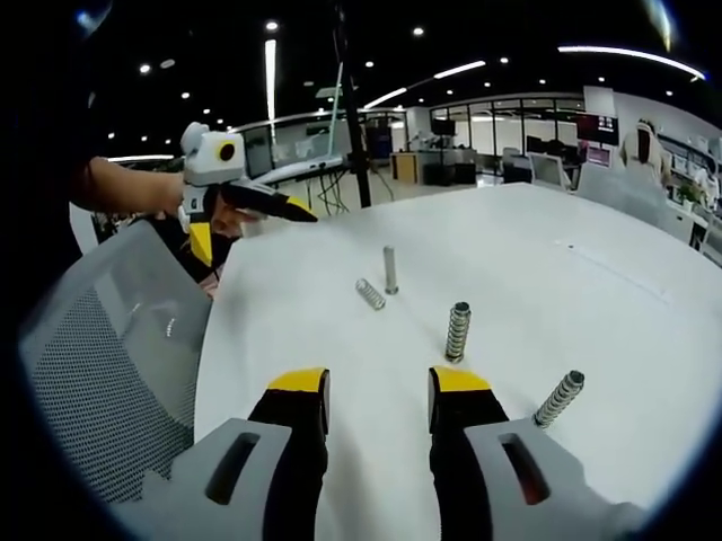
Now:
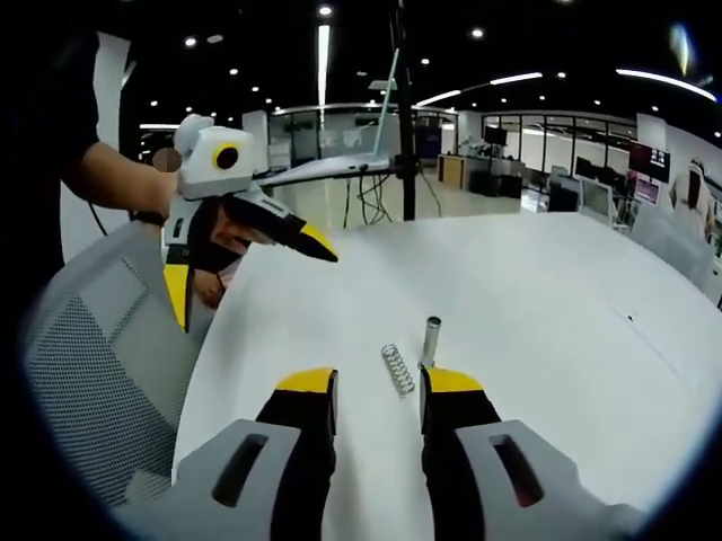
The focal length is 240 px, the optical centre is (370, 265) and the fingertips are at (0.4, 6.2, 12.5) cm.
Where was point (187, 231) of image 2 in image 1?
[202, 206]
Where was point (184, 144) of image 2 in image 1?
[191, 145]
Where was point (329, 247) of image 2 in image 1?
[312, 212]
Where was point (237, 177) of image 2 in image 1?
[234, 168]
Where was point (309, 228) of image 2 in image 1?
[293, 199]
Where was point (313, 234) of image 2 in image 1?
[297, 203]
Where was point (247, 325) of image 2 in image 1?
[245, 314]
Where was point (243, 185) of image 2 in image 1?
[238, 174]
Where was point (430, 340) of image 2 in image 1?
[389, 268]
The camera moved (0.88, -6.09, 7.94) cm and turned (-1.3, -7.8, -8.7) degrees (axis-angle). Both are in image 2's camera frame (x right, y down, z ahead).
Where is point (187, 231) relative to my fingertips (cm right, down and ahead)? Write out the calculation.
In image 1: (202, 206)
Lens distortion: large, but it has little effect on this depth
Without the rotation = (202, 206) rotated by (1.3, 7.8, 8.7) degrees = (256, 184)
Shift in x = 256 - 187 = 69 px
Pixels from centre = 256 - 370 = -114 px
Depth = (focal length * move right - pixels from centre * move ahead) / shift = (240 * 0.88 - (-114) * 7.94) / 69 = (211.2 - (-905.16)) / 69 = 1116.36 / 69 = 16.2 cm
Right of the camera: about -15.8 cm
Down from the camera: about -3.0 cm
From the fingertips = (right, down, depth) - fingertips = (-15.8, -3.0, 16.2) - (0.4, 6.2, 12.5) = (-16.2, -9.2, 3.7) cm
Between the fingers? no
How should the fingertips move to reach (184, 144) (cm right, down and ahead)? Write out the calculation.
In image 1: (191, 145)
Lens distortion: too large to triangulate
Depth: about 14.4 cm
Right of the camera: about -16.5 cm
Down from the camera: about -10.8 cm
From the fingertips = (right, down, depth) - fingertips = (-16.5, -10.8, 14.4) - (0.4, 6.2, 12.5) = (-16.9, -17.0, 1.9) cm
Between the fingers? no
